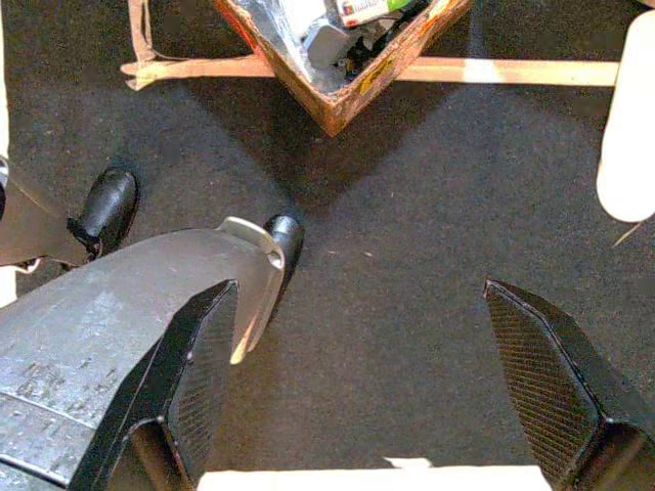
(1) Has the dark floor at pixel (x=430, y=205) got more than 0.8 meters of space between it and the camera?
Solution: no
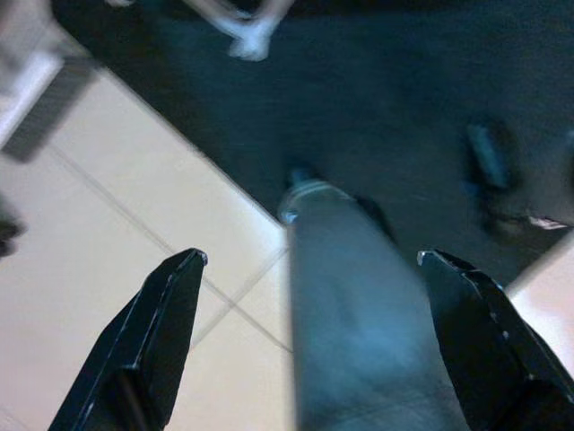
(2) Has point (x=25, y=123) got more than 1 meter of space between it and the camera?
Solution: no
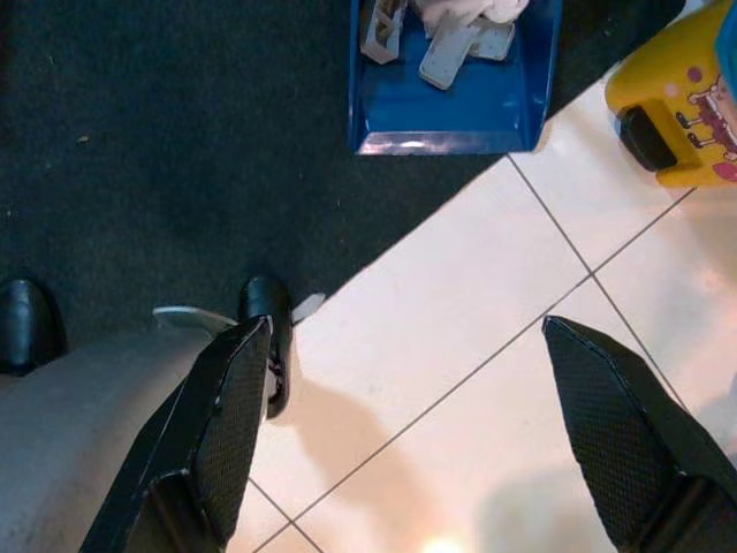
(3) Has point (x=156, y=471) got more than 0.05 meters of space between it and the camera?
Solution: yes
